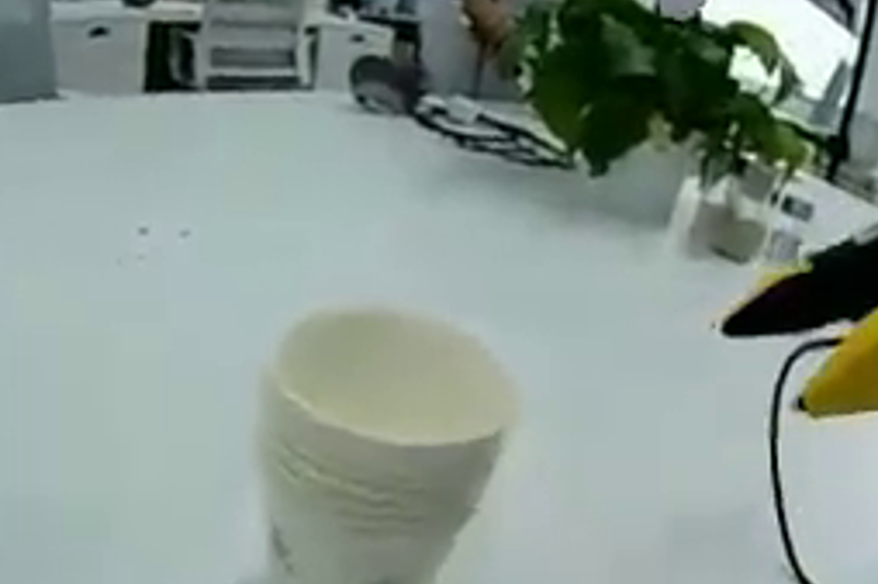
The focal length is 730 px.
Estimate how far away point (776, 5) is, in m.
4.38
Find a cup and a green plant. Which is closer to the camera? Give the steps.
Cup: pixel (385, 409), depth ≈ 23.9 cm
Green plant: pixel (623, 74), depth ≈ 70.5 cm
Comparison: 23.9 < 70.5
Answer: cup
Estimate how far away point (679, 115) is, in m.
0.74
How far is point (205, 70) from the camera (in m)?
2.86
